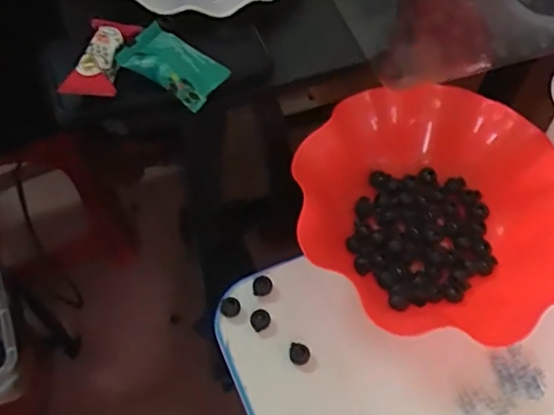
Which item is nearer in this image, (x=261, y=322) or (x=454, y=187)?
(x=261, y=322)

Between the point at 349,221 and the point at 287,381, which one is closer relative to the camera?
the point at 287,381

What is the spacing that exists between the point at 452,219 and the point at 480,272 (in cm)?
5.1

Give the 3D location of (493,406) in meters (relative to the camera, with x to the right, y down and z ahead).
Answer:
(0.161, 0.147, 0.444)

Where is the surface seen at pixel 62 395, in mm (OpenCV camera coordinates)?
(-381, 334, 1079)

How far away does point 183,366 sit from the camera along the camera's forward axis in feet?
3.66

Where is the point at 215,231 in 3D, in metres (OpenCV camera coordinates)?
(-0.075, 0.029, 0.738)

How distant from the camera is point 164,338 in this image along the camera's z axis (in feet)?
3.76

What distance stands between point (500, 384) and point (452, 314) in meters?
0.06

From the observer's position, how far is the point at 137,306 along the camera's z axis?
1.17m

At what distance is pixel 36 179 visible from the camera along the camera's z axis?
130.4 centimetres

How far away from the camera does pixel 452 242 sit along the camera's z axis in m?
0.52

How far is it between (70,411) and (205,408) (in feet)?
0.78

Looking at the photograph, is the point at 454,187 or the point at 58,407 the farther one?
the point at 58,407

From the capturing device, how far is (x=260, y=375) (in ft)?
1.50

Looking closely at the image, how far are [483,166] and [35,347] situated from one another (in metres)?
0.89

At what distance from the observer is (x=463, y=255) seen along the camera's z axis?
0.50 m

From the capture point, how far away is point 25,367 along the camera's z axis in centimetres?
108.6

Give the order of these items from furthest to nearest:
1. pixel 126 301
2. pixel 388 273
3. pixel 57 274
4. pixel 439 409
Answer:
1. pixel 126 301
2. pixel 57 274
3. pixel 388 273
4. pixel 439 409

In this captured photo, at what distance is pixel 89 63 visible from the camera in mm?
424

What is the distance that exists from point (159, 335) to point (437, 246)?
0.77 m

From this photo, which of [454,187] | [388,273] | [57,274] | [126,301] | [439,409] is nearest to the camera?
[439,409]

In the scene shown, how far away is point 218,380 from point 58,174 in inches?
22.53
